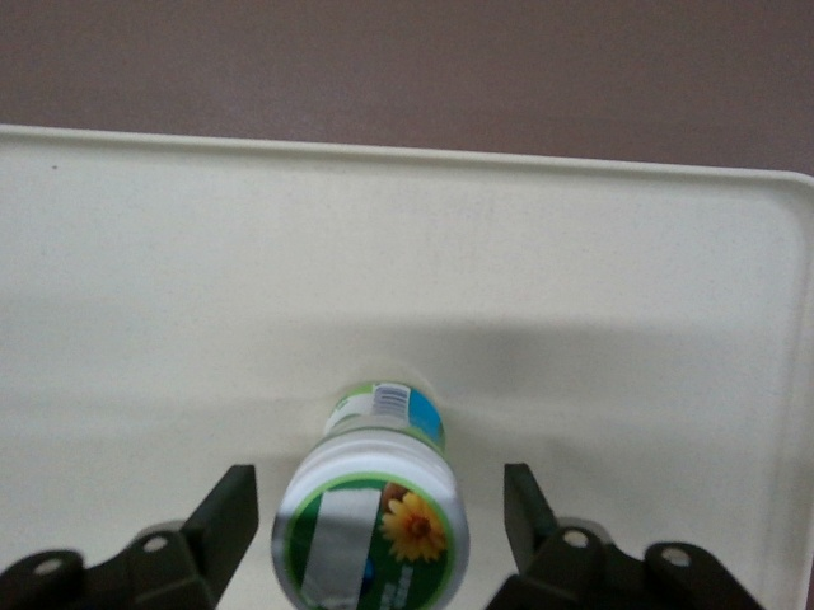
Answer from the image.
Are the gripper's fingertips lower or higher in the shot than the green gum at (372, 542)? Higher.
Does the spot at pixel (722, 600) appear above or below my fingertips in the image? Below.
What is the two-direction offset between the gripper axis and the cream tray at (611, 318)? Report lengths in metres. Right: 0.094m and up: 0.040m.
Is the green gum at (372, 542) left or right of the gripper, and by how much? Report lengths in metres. Left: 0.001m.
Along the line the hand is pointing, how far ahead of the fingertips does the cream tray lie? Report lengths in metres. 0.061m.
